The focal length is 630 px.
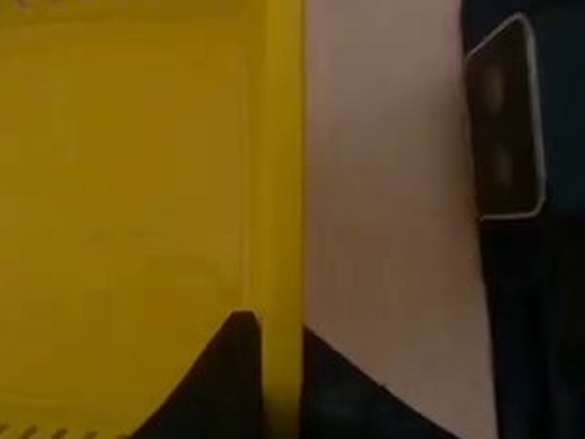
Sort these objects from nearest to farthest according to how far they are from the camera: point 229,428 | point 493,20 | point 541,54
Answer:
point 229,428
point 541,54
point 493,20

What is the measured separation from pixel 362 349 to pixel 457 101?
0.080 m

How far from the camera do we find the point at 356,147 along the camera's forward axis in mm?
198

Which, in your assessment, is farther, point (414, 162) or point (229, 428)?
point (414, 162)

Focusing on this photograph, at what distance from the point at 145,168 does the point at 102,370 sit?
6.5cm

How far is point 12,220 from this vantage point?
19.5 centimetres

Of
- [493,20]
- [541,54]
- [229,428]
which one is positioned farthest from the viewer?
[493,20]

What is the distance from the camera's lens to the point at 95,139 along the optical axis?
19.3cm

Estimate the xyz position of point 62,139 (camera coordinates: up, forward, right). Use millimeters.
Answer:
(26, 194, -74)

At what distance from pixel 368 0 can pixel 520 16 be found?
0.255ft

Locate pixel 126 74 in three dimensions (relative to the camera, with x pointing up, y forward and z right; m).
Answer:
(0.046, 0.192, -0.052)

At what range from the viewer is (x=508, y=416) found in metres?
0.178

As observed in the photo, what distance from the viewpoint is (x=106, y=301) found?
0.191 m

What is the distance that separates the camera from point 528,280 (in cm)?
17.1

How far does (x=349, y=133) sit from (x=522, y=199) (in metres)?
0.075

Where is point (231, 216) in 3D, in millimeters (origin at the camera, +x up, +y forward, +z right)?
(1, 188, -19)

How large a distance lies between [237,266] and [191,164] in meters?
0.034

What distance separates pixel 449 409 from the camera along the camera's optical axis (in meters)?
0.188

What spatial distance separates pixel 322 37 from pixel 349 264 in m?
0.072

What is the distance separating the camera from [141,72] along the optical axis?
191 millimetres

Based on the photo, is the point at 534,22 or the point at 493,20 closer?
the point at 534,22

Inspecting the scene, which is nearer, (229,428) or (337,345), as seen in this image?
(229,428)

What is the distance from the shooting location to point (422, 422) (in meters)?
0.070
